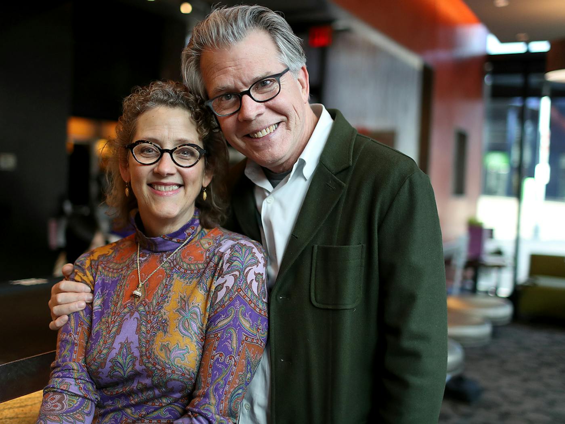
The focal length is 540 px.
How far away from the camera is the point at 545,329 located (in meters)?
7.54

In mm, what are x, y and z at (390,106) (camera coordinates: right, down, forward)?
(1453, -1421, 7348)

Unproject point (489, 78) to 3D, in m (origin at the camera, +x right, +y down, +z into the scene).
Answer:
(3.71, -2.39, 9.78)

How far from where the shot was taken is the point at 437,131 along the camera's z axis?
799 centimetres

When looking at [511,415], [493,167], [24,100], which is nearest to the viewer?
[511,415]

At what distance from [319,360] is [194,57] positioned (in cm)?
90

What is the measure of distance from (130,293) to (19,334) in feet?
1.43

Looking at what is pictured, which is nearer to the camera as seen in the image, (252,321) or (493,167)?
(252,321)

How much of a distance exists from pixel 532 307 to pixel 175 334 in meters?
7.65

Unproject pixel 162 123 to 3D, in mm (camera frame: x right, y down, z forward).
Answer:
(-327, -242, 1486)

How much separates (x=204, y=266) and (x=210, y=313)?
5.5 inches

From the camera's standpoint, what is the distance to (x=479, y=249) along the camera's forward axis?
9.34 meters

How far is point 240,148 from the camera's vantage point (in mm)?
1511

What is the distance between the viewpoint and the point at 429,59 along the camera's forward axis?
7634 mm

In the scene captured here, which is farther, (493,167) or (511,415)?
(493,167)

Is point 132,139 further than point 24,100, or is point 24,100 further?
point 24,100

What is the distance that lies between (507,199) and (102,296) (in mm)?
8975

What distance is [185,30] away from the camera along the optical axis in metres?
7.22

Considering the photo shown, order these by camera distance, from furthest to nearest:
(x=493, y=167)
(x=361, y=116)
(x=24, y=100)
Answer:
(x=493, y=167)
(x=361, y=116)
(x=24, y=100)

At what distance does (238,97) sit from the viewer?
57.5 inches

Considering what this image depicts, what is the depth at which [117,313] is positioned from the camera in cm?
147

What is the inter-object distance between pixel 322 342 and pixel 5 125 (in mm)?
5363

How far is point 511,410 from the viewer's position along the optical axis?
4.45 meters
